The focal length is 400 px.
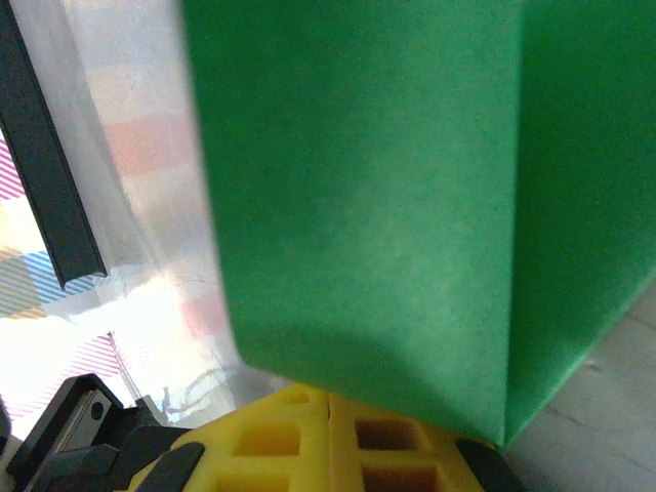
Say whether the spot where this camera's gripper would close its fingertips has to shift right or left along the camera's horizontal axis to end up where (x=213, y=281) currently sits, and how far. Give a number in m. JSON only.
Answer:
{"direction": "left", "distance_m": 0.043}

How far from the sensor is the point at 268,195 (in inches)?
3.04

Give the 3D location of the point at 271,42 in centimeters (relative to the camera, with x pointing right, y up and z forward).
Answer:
(-0.9, 3.4, 6.6)

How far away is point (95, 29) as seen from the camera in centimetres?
17.5

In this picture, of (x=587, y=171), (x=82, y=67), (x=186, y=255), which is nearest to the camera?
(x=587, y=171)

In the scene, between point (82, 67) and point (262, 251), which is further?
point (82, 67)

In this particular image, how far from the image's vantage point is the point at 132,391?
2.039 ft

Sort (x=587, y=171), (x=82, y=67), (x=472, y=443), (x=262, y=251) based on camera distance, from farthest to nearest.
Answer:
1. (x=82, y=67)
2. (x=262, y=251)
3. (x=472, y=443)
4. (x=587, y=171)

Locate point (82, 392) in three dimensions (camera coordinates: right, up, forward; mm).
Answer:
(-86, -52, 142)

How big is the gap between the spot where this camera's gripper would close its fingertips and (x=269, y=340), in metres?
0.019

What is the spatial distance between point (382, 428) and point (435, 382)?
0.017 metres

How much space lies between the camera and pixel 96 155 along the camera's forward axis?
26.5cm

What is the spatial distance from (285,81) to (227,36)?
0.018 m

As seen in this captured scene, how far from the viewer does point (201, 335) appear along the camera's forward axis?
0.189m

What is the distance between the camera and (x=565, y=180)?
0.041 metres

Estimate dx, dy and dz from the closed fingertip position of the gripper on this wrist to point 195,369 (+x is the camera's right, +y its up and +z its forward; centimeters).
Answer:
(-7.3, -3.3, 13.1)

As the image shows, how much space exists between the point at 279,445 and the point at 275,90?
2.46 inches

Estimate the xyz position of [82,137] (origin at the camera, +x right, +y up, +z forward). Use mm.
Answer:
(-174, 79, 288)

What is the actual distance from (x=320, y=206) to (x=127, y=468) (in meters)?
0.096

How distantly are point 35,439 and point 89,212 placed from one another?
308 mm

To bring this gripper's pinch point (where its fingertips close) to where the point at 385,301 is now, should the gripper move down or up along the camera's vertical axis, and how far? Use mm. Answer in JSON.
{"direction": "up", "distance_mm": 27}

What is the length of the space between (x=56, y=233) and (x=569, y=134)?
46.4cm

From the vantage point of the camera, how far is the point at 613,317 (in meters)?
0.044

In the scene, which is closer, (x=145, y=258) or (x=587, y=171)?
(x=587, y=171)

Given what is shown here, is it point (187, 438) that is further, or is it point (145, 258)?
point (145, 258)

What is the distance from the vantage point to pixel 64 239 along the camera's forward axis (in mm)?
403

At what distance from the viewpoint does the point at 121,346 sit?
0.544 meters
